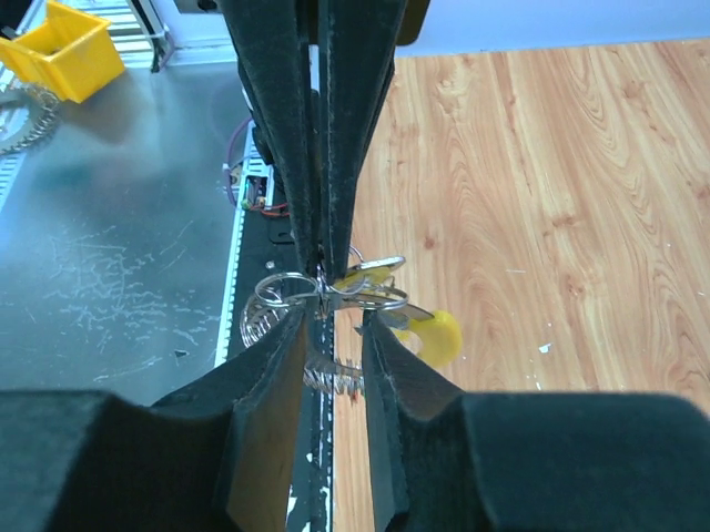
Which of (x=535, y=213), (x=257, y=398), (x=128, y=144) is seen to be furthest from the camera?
(x=128, y=144)

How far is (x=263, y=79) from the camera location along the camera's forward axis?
98mm

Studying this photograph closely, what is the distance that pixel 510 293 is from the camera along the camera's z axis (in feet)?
1.613

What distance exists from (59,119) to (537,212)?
0.723 metres

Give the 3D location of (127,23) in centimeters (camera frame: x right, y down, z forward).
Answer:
(-40.8, -43.6, 77.6)

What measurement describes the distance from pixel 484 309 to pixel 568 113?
0.337m

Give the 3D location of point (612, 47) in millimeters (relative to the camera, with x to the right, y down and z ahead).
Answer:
(411, -340, 671)

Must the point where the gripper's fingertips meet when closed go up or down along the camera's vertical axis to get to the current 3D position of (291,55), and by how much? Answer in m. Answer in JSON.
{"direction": "up", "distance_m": 0.066}

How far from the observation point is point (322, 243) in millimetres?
122

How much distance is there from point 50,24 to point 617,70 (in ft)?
3.006

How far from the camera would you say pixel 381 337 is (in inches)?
4.55

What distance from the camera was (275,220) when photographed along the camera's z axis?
0.553 metres

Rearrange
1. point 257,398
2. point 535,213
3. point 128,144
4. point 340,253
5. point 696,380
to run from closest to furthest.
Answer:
point 257,398 < point 340,253 < point 696,380 < point 535,213 < point 128,144

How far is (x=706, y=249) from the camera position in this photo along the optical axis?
501mm

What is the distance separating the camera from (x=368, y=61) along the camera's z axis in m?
0.096

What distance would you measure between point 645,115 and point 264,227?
0.551m

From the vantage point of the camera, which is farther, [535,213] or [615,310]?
[535,213]

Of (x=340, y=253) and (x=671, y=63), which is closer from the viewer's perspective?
(x=340, y=253)

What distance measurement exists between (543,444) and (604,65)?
790 millimetres

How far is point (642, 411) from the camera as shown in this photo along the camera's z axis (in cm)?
3.3

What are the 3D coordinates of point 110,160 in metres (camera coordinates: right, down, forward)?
(-0.352, -0.151, 0.624)

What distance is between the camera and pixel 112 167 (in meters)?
0.617

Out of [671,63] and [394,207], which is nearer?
[394,207]

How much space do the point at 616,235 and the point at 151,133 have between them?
25.74 inches

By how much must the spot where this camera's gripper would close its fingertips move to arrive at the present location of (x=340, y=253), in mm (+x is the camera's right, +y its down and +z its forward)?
(3, -22, -24)

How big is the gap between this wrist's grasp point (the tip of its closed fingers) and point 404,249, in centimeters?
38.6

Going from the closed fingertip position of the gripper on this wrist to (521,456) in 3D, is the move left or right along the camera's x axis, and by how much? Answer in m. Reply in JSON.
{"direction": "right", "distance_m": 0.019}
